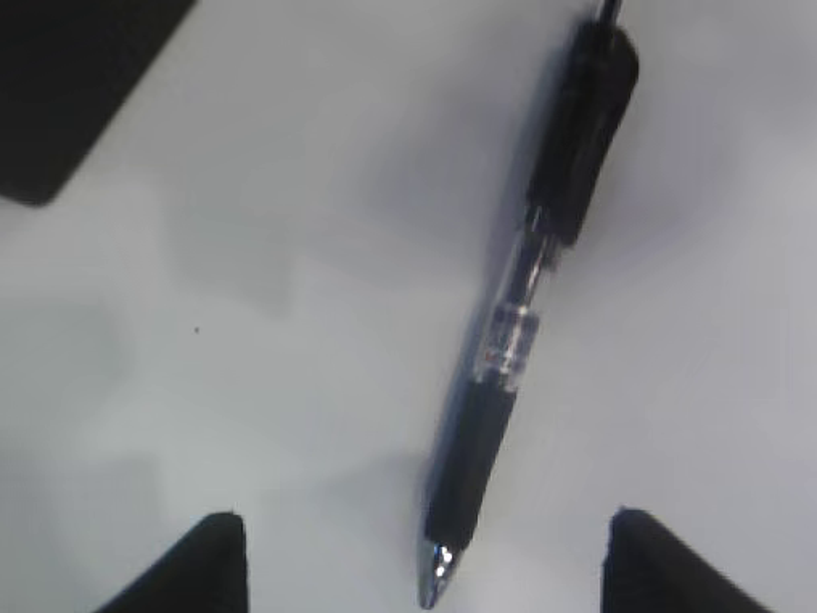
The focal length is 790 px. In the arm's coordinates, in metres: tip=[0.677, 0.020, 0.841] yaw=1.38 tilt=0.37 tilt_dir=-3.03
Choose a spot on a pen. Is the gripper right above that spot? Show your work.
Pen: pixel (599, 73)
Spot straight below the gripper: (448, 498)
Offset right in the image ~ 0.032 m
Offset up in the image ~ 0.094 m
Image right, in the arm's axes = (cos(yaw), sin(yaw)) = (cos(1.38), sin(1.38)) = (0.190, 0.982)
Image up, in the arm's axes = (-sin(yaw), cos(yaw)) = (-0.982, 0.190)
Move = offset right * image right + offset up * image up = 0.032 * (0.190, 0.982) + 0.094 * (-0.982, 0.190) = (-0.086, 0.049) m
New position = tip + move = (0.677, 0.020) + (-0.086, 0.049) = (0.591, 0.069) m
Length of the move = sqrt((-0.086)**2 + 0.049**2) = 0.099 m
Lined up (within 0.02 m)? 0.099 >= 0.02, so no
